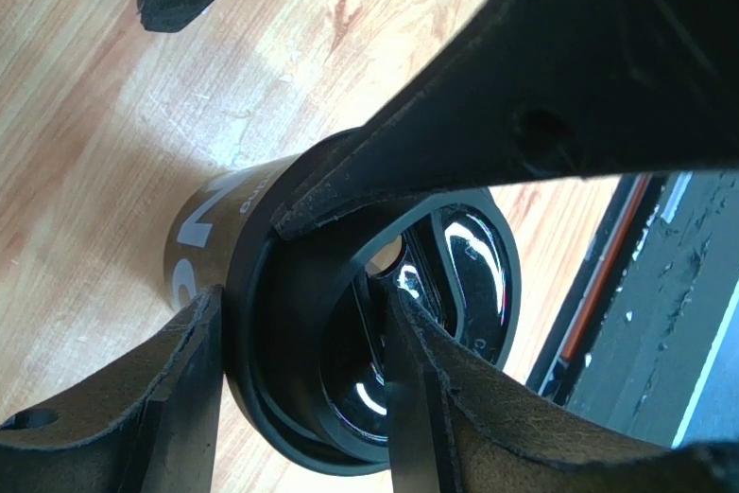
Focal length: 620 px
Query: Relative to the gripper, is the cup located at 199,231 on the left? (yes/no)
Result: yes
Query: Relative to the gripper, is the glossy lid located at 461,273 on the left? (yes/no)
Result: no
